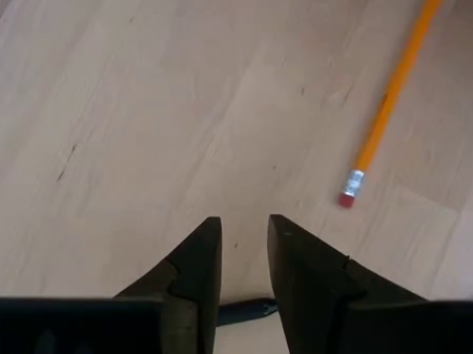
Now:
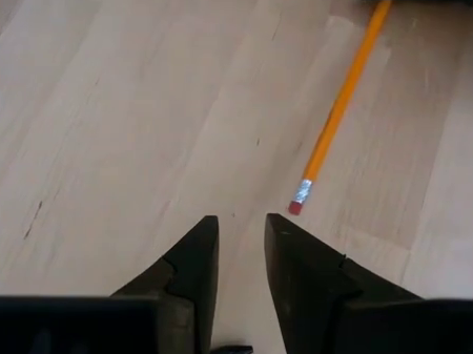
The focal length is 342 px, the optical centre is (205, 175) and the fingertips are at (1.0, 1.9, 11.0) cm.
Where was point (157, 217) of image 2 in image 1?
[192, 169]
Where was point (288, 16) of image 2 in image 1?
out of view
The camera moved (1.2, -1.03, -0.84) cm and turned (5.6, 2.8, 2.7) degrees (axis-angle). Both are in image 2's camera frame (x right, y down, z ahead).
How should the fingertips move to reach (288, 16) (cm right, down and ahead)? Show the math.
In image 1: out of view, so can't triangulate
Depth by eye ≈ 22.6 cm
Right of the camera = (x - centre x) · depth / focal length = (288 - 205) · 22.6 / 342 = 5.5 cm
Down from the camera = (y - centre y) · depth / focal length = (16 - 175) · 22.6 / 342 = -10.5 cm
Offset = (right, down, depth) - fingertips = (5.5, -10.5, 22.6) - (1.0, 1.9, 11.0) = (4.5, -12.4, 11.6) cm
If I closed now, would that point be between the fingertips? no
